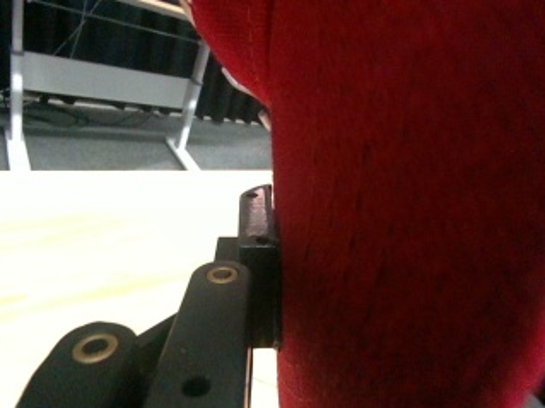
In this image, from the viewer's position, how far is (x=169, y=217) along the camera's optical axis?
17.55 inches

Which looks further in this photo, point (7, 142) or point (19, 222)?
point (7, 142)

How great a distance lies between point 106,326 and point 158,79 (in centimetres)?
173.9

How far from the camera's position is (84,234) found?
0.37m

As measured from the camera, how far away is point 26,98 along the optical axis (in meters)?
1.74

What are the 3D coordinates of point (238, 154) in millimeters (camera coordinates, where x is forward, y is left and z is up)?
(2127, 198, 284)

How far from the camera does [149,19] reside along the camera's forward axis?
1702mm

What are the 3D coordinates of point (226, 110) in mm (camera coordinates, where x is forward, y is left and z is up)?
(2384, 300, 606)

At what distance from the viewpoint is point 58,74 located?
1.42 metres

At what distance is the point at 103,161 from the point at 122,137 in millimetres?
293

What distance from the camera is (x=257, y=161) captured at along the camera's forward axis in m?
2.15

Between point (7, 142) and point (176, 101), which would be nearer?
point (7, 142)

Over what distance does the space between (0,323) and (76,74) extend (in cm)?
145.8

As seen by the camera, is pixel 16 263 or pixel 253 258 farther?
pixel 16 263

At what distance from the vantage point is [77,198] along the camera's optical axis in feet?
1.35

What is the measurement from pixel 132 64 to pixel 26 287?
1750 millimetres

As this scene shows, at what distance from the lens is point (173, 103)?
175.5cm
